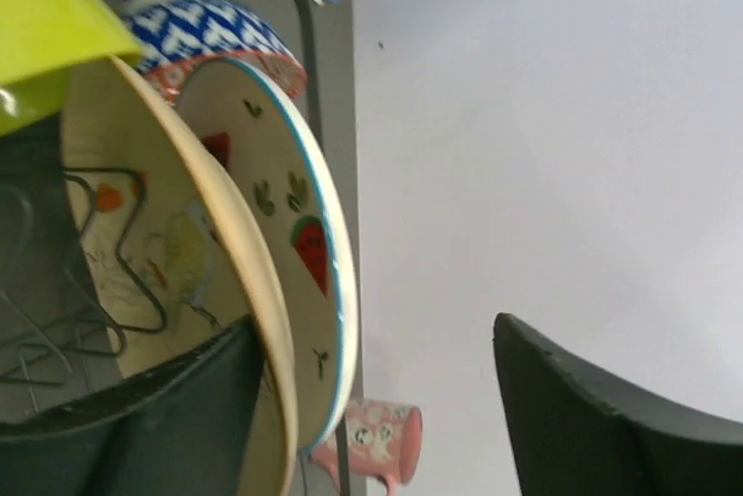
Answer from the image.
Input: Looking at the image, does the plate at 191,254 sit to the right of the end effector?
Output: Nope.
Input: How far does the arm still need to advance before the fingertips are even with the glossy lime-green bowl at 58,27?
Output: 6.2 centimeters.
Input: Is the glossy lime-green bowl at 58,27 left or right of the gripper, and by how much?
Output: 9.4 centimeters to the left.
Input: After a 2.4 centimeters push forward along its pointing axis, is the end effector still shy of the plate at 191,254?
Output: Yep.
